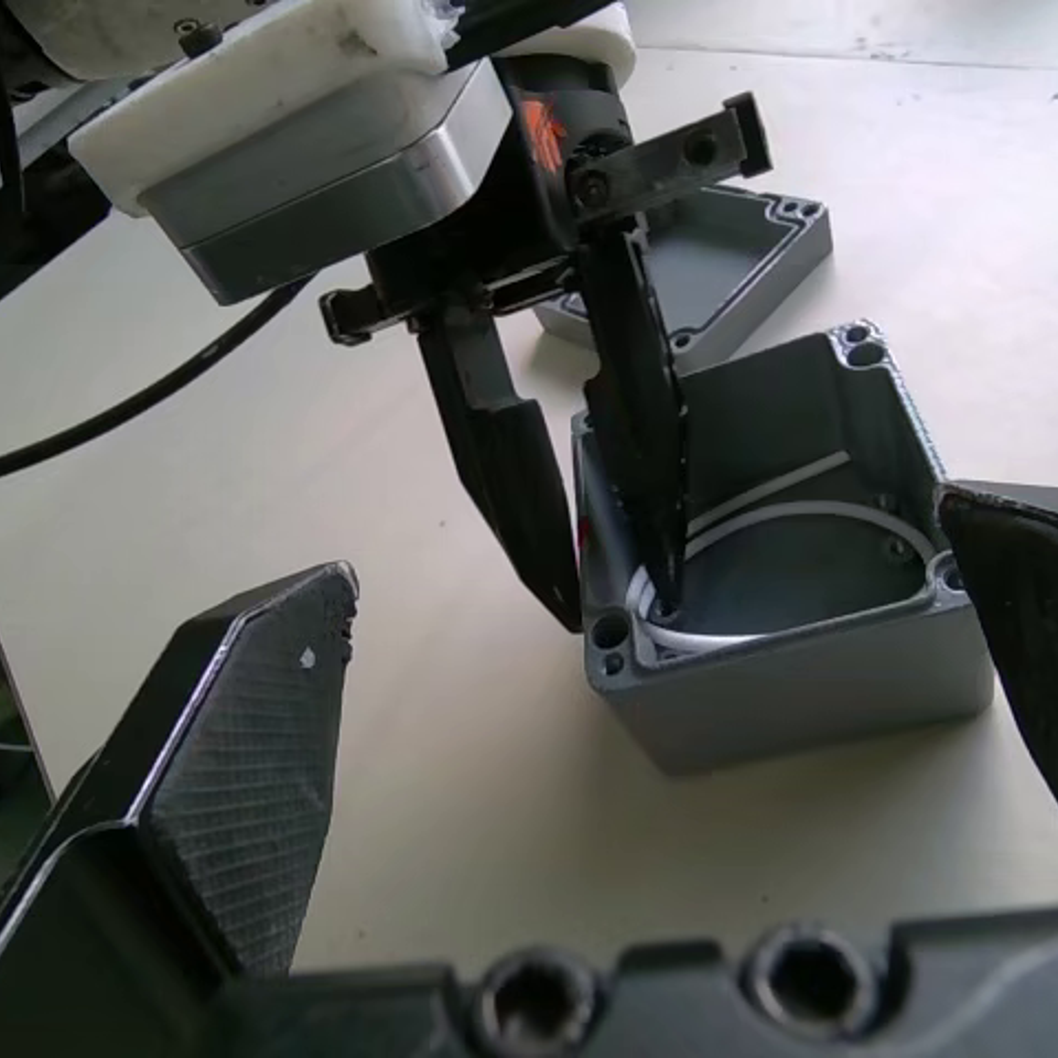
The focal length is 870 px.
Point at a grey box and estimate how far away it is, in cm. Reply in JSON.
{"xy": [871, 649], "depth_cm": 15.1}
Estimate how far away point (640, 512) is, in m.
0.183
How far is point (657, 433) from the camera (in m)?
0.177
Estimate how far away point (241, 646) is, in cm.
7.7
